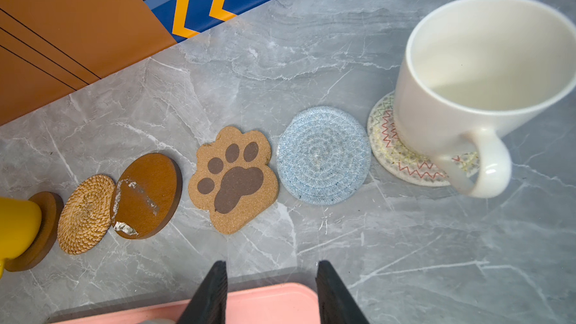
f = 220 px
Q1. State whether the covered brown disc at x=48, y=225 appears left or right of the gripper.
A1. left

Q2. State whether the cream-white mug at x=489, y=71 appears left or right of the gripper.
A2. right

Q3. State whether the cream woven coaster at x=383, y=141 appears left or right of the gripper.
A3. right

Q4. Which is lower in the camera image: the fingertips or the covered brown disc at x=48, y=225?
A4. the fingertips

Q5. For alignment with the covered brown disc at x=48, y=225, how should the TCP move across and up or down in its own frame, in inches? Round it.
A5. left by 13 inches and down by 6 inches

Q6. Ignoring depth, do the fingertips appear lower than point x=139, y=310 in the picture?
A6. no

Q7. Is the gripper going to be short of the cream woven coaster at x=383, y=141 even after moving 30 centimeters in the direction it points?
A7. no

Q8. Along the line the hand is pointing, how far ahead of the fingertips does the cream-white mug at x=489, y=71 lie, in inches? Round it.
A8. 4 inches

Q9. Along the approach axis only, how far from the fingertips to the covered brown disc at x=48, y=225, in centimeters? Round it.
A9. 18 centimeters

